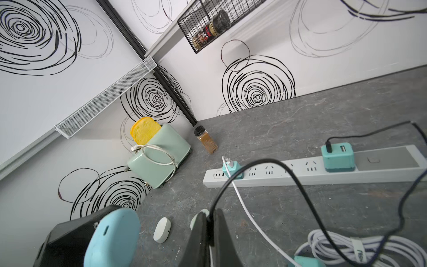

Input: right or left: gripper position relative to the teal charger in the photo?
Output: left
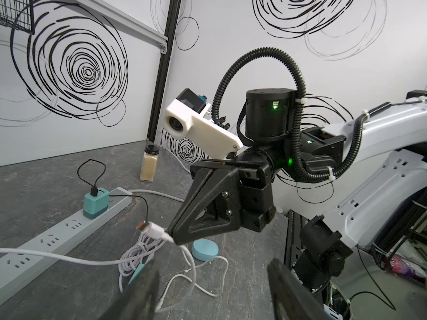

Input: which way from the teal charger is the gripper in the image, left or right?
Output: right
